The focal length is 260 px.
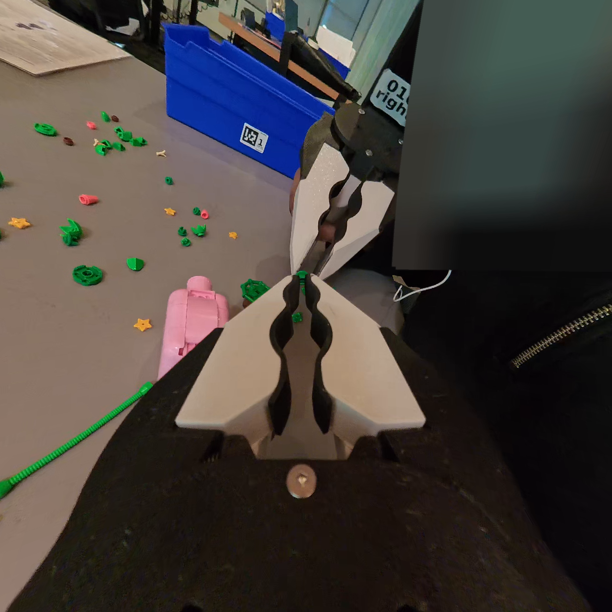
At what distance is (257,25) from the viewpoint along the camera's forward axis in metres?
1.56

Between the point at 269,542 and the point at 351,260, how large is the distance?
352 millimetres

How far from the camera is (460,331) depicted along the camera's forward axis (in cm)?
25.2

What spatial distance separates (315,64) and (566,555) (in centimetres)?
176.0

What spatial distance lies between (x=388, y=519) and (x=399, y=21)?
6.94m

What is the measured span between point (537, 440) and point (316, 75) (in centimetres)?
171.9

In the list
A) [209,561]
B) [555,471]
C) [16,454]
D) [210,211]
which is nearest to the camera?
[209,561]

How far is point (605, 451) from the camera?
0.463 ft

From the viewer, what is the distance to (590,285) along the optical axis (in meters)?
0.18

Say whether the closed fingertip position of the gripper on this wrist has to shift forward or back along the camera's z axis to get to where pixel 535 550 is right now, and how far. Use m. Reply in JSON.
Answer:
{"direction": "back", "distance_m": 0.108}

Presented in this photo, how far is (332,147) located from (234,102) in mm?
301

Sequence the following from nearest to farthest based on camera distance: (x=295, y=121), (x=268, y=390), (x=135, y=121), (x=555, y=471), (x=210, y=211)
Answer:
(x=268, y=390) < (x=555, y=471) < (x=210, y=211) < (x=135, y=121) < (x=295, y=121)

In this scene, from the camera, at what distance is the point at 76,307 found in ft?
0.54

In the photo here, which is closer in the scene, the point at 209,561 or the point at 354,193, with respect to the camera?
the point at 209,561

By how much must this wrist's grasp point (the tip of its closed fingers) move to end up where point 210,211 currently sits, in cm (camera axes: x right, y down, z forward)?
(-11.0, -9.4, 14.4)

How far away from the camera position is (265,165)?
455 mm

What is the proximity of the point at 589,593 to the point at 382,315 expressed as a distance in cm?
23.9

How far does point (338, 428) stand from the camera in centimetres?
7.2

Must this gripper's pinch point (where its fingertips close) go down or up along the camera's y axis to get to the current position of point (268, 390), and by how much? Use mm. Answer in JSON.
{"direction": "down", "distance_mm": 38}

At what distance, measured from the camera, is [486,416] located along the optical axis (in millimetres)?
200

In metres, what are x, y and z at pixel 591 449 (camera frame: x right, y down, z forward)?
(0.162, 0.081, 0.145)

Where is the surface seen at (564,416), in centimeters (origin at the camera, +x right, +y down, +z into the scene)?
(16.2, 6.9, 16.1)

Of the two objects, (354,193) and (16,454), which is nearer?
(16,454)

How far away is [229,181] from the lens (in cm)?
36.1

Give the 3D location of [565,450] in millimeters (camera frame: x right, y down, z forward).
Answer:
(156, 87, 154)

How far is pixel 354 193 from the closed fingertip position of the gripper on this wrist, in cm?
8.5

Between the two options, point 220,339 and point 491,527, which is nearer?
point 491,527
